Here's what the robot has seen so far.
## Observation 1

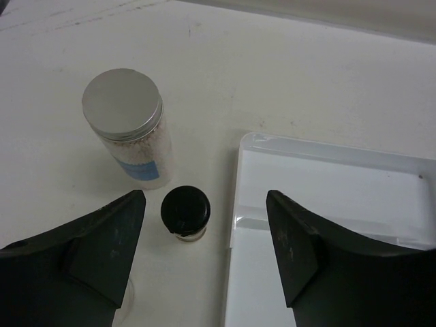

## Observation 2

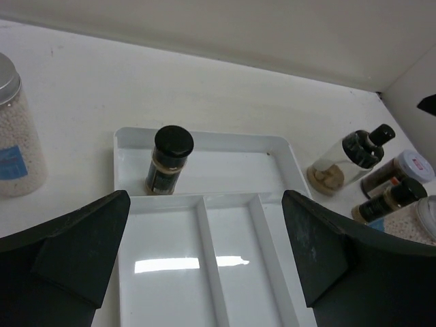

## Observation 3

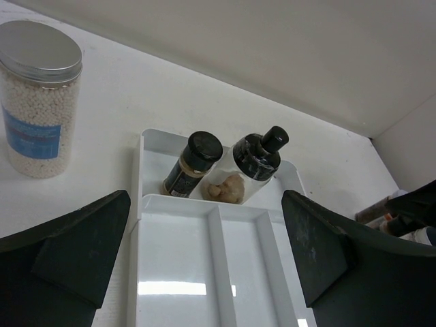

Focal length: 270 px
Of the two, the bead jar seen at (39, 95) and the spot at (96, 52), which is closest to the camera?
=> The bead jar seen at (39, 95)
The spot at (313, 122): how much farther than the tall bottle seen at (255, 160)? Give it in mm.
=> Approx. 387 mm
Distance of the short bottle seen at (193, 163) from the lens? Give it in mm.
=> Approx. 289 mm
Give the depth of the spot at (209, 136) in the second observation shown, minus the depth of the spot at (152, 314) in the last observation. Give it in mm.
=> 132 mm
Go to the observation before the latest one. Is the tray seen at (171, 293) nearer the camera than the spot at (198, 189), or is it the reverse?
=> The tray seen at (171, 293)
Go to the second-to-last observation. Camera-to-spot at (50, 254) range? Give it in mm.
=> Approx. 81 mm
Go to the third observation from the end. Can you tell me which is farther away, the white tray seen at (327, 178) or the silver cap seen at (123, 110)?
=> The white tray
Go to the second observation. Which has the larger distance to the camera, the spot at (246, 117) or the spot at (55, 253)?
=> The spot at (246, 117)
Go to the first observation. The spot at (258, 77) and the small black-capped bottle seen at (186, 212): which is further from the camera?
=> The spot at (258, 77)
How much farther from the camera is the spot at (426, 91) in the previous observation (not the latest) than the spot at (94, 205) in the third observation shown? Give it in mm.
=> 582 mm
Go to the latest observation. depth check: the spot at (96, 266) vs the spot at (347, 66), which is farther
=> The spot at (347, 66)
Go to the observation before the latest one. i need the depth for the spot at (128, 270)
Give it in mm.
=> Approx. 287 mm
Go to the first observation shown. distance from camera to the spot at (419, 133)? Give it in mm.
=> Approx. 381 mm
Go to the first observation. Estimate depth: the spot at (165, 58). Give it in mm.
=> Approx. 398 mm
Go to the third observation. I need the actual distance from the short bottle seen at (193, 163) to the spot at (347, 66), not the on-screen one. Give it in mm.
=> Approx. 540 mm
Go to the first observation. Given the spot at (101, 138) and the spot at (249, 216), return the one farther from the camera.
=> The spot at (249, 216)
